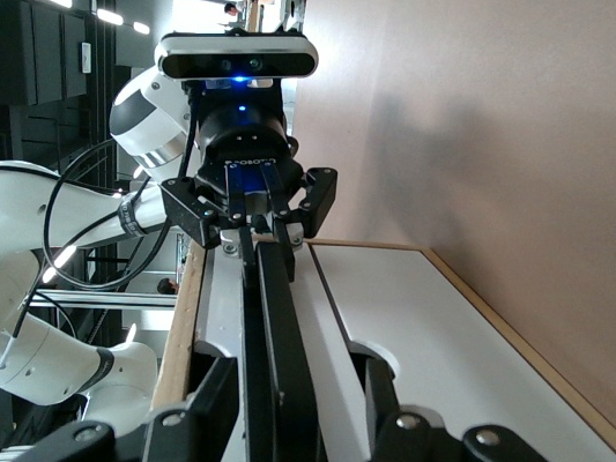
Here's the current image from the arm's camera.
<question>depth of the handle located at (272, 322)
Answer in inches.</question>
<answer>Close to 6.9 inches.</answer>
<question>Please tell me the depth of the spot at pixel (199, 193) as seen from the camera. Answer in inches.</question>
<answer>Depth: 12.6 inches.</answer>
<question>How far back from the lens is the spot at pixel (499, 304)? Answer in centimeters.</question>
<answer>Depth: 26.5 centimeters.</answer>
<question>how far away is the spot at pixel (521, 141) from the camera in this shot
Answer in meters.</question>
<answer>It's roughly 0.254 meters from the lens.</answer>
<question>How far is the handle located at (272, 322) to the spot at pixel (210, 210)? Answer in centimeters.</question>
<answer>About 13.6 centimeters apart.</answer>
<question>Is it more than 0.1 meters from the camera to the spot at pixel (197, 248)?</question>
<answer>Yes</answer>
